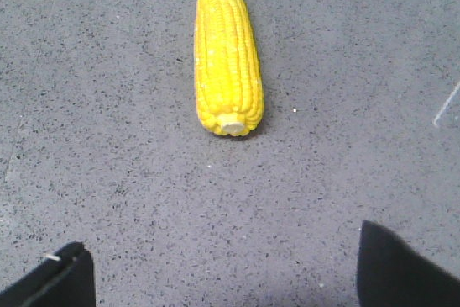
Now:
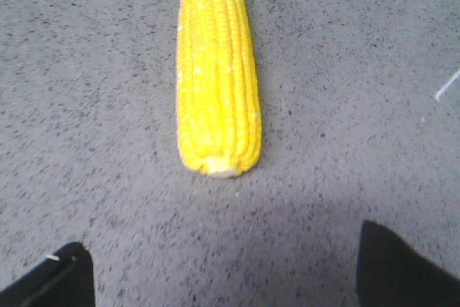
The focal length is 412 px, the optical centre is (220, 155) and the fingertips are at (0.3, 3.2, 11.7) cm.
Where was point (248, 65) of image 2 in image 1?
[251, 49]
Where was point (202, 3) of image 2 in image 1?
[213, 8]
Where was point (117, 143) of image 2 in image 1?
[148, 117]
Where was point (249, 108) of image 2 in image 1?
[252, 77]
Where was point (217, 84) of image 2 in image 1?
[226, 60]
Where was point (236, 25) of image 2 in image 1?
[240, 22]
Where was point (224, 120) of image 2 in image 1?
[232, 84]
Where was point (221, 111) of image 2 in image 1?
[229, 78]
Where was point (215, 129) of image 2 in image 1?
[225, 89]
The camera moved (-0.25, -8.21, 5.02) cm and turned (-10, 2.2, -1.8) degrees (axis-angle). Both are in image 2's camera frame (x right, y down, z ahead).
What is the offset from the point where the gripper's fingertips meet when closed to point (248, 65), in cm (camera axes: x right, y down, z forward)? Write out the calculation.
Match in image 1: (251, 49)
Lens distortion: small
Corrected for the turn = (251, 49) rotated by (10, -2.2, 1.8) degrees = (241, -31)
Parallax in y = -31 - 65 = -96 px
Pixels from centre = -31 - 155 = -186 px
Depth = (focal length · move down - pixels from centre · move ahead) / parallax = (412 · (-8.21) - (-186) · 5.02) / (-96) = (-3382.52 - (-933.72)) / (-96) = -2448.8 / (-96) = 25.5 cm
Right of the camera = (x - centre x) · depth / focal length = (248 - 220) · 25.5 / 412 = 1.7 cm
Down from the camera = (y - centre y) · depth / focal length = (65 - 155) · 25.5 / 412 = -5.6 cm
Offset = (right, down, depth) - fingertips = (1.7, -5.6, 25.5) - (0.3, 3.2, 11.7) = (1.4, -8.8, 13.8) cm
Would closing now pinch that exact spot? no
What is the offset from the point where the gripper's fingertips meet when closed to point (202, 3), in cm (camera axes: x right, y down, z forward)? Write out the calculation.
Match in image 1: (213, 8)
Lens distortion: small
Corrected for the turn = (213, 8) rotated by (10, -2.2, 1.8) degrees = (202, -80)
Parallax in y = -80 - 3 = -83 px
Pixels from centre = -80 - 155 = -235 px
Depth = (focal length · move down - pixels from centre · move ahead) / parallax = (412 · (-8.21) - (-235) · 5.02) / (-83) = (-3382.52 - (-1179.7)) / (-83) = -2202.82 / (-83) = 26.5 cm
Right of the camera = (x - centre x) · depth / focal length = (202 - 220) · 26.5 / 412 = -1.2 cm
Down from the camera = (y - centre y) · depth / focal length = (3 - 155) · 26.5 / 412 = -9.8 cm
Offset = (right, down, depth) - fingertips = (-1.2, -9.8, 26.5) - (0.3, 3.2, 11.7) = (-1.5, -13.0, 14.8) cm
Would closing now pinch that exact spot? no
